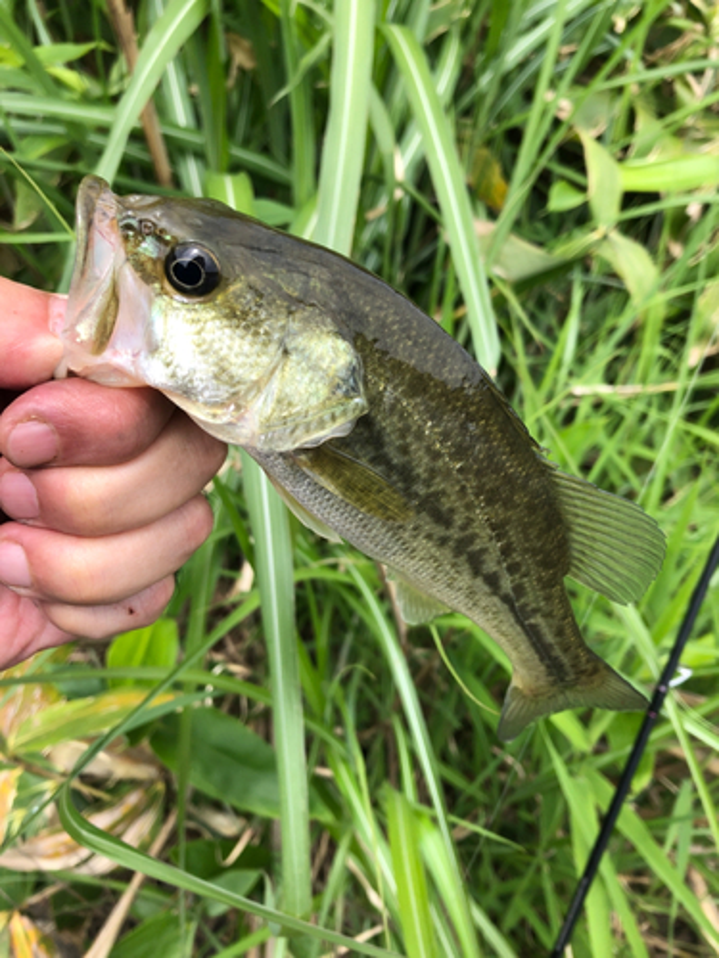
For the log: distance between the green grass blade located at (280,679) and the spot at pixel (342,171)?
153 mm
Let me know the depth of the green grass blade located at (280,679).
228 mm
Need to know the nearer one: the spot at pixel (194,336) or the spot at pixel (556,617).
The spot at pixel (194,336)
